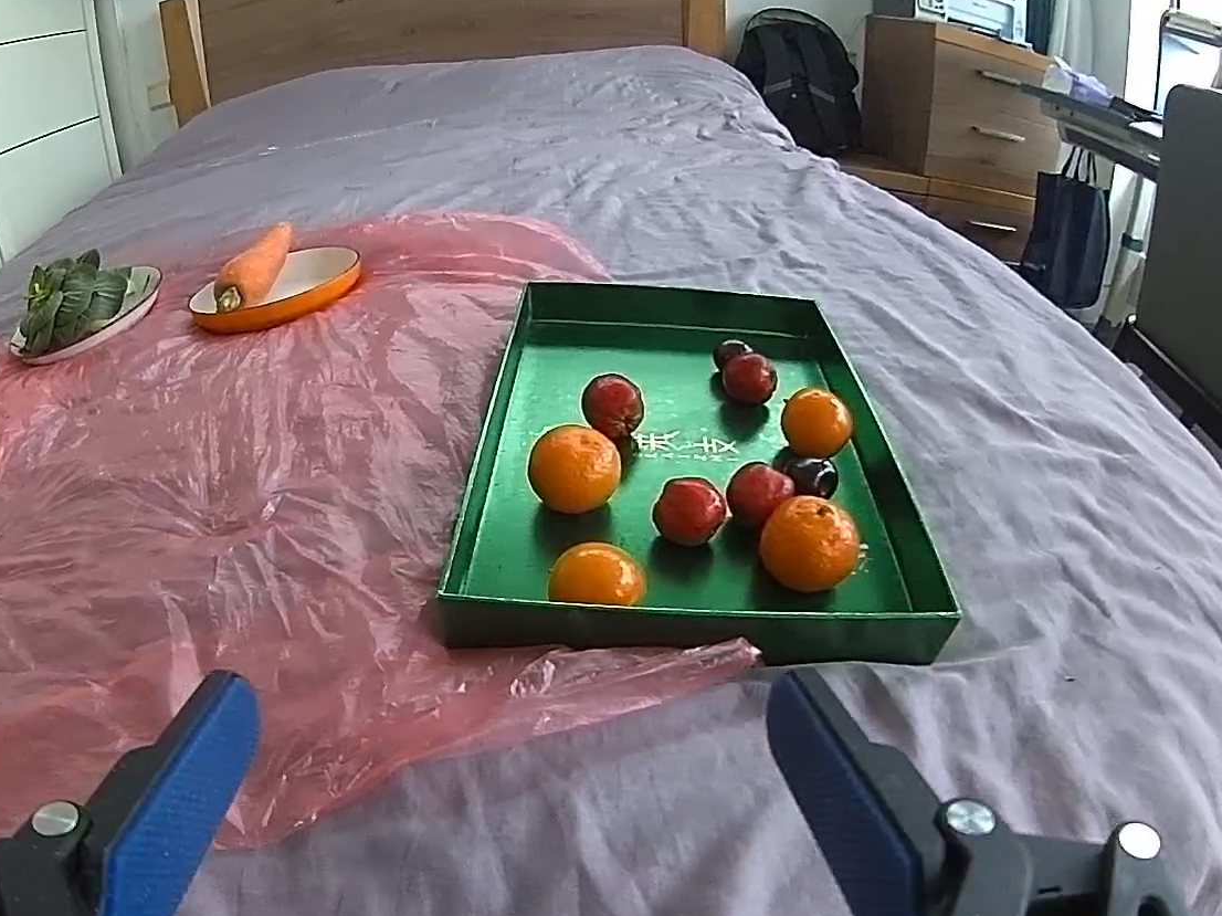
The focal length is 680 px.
Estimate the orange at (572, 465)'s real width, not how big it looks in the image.
Answer: 1.8 inches
Please tell me the depth of the carrot at (246, 275) as seen from the camera.
Answer: 22.1 inches
How far off is the orange at (572, 465) from the green tray at (566, 330)?
Answer: 7.8 inches
What is the distance between the camera and the dark purple fruit at (818, 480)?
Answer: 12.6 inches
